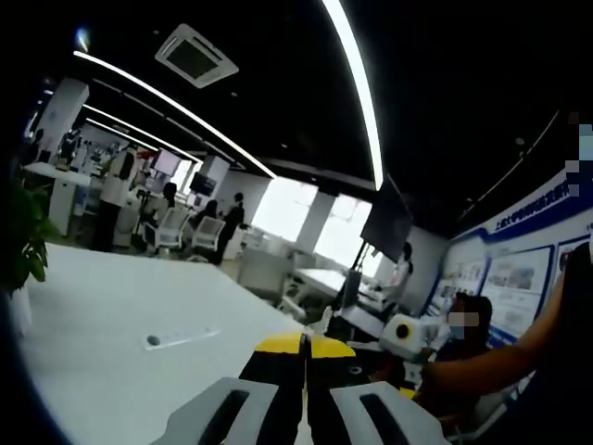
Find the depth of point (183, 240). Answer in m.
Answer:
2.82
distance from camera to point (233, 375) (m)?
Answer:
0.41
For this image, determine the depth of point (351, 235). Answer in m.
Answer:
4.90
Does point (300, 209) sit beyond the 4 m mark from the camera?
Answer:
yes
Which is further into the scene, point (203, 373) or point (161, 282)?
Answer:
point (161, 282)
What's the depth to point (201, 195) (m)?
Answer:
3.32
how far away is point (351, 235) from point (300, 209)
Answer in m.
Answer:
1.58
